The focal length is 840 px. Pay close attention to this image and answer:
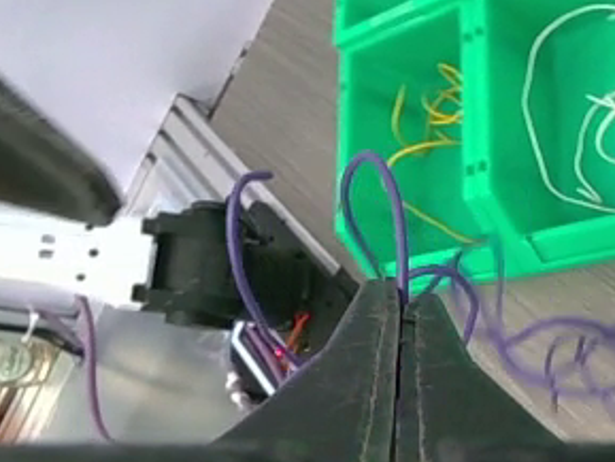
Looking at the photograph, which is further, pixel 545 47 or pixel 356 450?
pixel 545 47

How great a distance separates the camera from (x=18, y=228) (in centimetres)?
57.7

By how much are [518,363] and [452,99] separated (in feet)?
0.64

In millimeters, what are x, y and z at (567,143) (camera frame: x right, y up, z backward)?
(167, 56, -520)

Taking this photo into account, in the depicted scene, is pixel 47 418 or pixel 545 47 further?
pixel 47 418

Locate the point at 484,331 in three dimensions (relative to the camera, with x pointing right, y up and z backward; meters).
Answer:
(0.119, -0.067, -0.554)

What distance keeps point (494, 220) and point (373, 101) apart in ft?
0.49

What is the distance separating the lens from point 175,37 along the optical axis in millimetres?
878

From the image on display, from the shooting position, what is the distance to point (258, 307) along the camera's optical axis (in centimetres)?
65.2

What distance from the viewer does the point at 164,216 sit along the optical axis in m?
0.60

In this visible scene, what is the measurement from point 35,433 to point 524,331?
0.66 meters

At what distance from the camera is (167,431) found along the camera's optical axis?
0.80 meters

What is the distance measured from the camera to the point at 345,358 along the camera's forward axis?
104mm

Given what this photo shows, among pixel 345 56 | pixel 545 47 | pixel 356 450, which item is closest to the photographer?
pixel 356 450

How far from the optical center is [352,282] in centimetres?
65.9

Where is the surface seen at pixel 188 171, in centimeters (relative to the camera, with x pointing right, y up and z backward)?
(-11.9, 6.1, -87.2)

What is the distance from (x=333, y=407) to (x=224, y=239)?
0.53 metres

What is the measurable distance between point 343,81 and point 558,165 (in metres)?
0.17

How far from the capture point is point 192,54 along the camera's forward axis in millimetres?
899

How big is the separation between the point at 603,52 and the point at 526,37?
5.0cm

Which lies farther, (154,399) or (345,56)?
(154,399)

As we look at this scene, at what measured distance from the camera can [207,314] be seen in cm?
60.3

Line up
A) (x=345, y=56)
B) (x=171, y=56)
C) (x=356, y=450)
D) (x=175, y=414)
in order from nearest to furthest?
(x=356, y=450) → (x=345, y=56) → (x=175, y=414) → (x=171, y=56)
